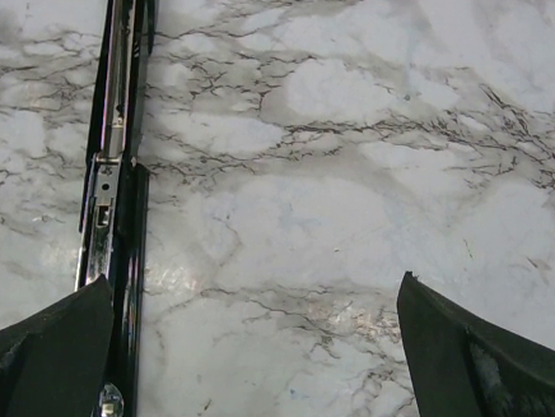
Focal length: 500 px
Query: Camera distance of point <112, 88>?
A. 51.4 cm
B. 27.7 cm
Result: B
Query: Quick one: depth of point <432, 17>?
A. 118.2 cm
B. 62.4 cm
C. 32.9 cm
Result: C
Query: Of point <266, 309> and point <97, 0>, which lies nearer to the camera?
A. point <266, 309>
B. point <97, 0>
Result: A
Query: How far does point <266, 309> sit from point <505, 316>?
A. 6.6 cm
B. 9.3 cm
C. 13.3 cm
D. 4.6 cm
Result: C
Query: What is the depth value of point <150, 114>?
A. 54.5 cm
B. 30.2 cm
Result: B
Query: What's the range from the camera to point <505, 316>?
A. 27.4 cm
B. 12.5 cm
Result: A
Query: Quick check: how far is point <513, 93> from point <112, 88>?
A. 13.2 cm
B. 24.2 cm
Result: B
Query: What's the distance to point <513, 93> from the camera position?
A. 49.5 cm
B. 31.5 cm
Result: B
